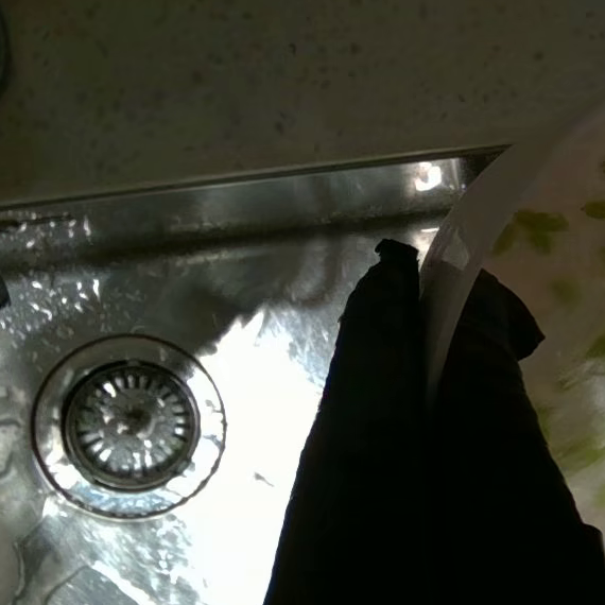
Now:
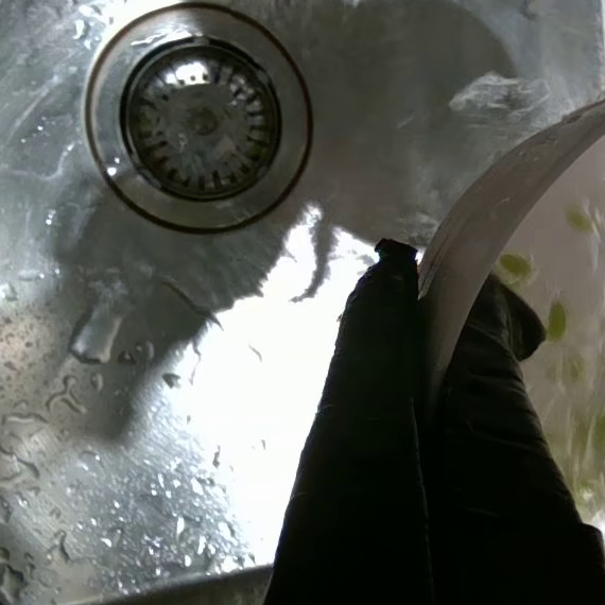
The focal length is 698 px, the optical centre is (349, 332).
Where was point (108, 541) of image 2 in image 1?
out of view
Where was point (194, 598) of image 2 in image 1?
out of view
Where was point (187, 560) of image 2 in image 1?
out of view
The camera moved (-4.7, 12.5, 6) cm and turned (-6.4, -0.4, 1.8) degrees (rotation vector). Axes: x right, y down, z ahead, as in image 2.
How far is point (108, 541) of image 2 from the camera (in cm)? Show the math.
Match in image 1: out of view, so can't triangulate
Depth ≈ 41.3 cm
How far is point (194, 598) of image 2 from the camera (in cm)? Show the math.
Match in image 1: out of view, so can't triangulate
Depth ≈ 42.8 cm
